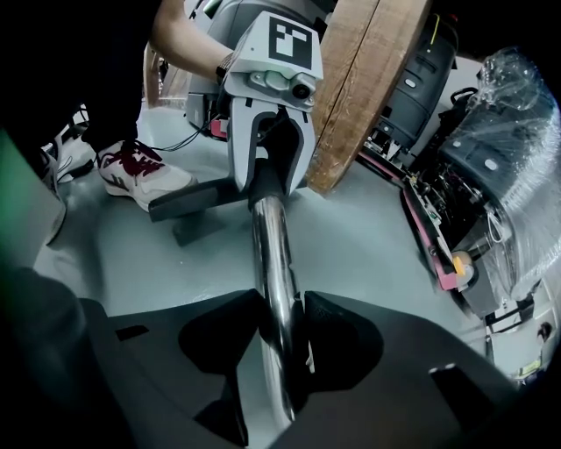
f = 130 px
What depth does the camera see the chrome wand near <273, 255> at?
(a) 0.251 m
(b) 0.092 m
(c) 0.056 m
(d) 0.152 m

b

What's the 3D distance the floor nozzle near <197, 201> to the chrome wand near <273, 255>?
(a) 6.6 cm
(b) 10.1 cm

b

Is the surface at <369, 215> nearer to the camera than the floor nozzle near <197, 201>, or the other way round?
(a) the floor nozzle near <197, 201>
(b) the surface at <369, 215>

a

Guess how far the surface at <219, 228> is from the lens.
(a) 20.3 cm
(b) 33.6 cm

a

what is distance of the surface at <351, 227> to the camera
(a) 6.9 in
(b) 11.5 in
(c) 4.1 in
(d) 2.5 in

b

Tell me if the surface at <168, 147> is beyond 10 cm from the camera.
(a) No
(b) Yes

b

